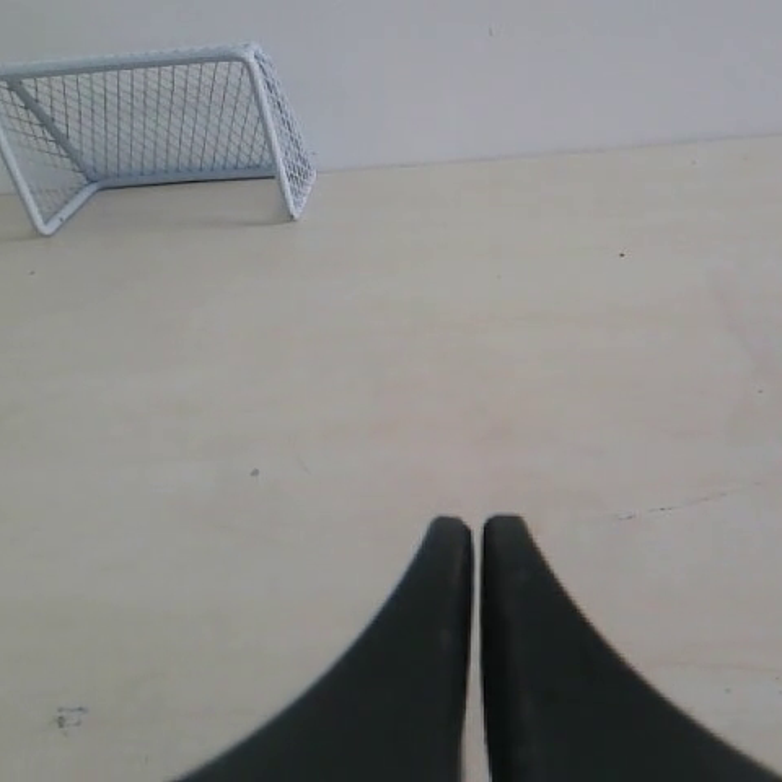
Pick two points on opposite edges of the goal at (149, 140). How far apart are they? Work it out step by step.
Physical size ≈ 20.8 cm
Endpoints: (1, 153), (298, 128)
Size in the image = √((298 − 1)² + (153 − 128)²) = 298 px
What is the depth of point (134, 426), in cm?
42.5
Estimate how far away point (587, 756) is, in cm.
6.1
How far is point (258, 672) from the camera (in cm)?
30.2
